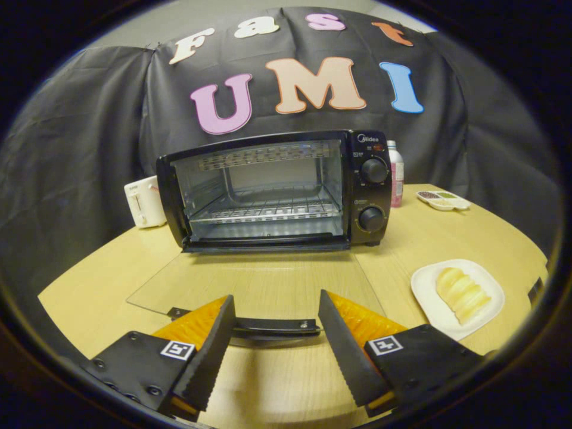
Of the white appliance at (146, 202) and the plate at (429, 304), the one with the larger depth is the white appliance.
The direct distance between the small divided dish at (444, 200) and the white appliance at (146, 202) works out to 870mm.
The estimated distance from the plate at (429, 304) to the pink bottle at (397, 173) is 383mm.
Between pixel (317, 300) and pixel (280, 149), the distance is 237mm.
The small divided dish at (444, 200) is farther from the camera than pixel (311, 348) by 295mm.
